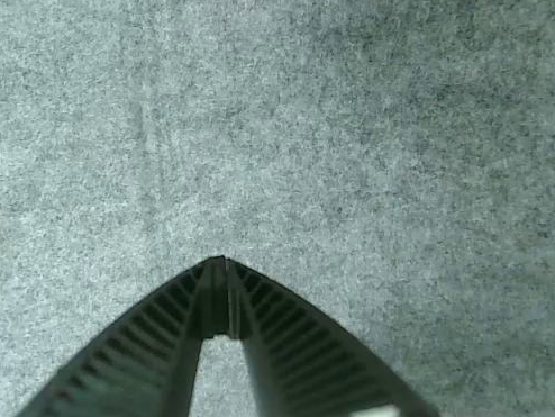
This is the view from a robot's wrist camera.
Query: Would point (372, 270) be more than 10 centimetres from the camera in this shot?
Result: yep
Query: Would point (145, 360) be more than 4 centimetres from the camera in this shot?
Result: yep
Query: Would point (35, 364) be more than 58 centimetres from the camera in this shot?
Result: nope
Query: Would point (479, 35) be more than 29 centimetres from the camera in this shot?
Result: nope
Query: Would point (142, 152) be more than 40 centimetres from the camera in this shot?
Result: nope
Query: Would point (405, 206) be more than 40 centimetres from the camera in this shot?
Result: nope
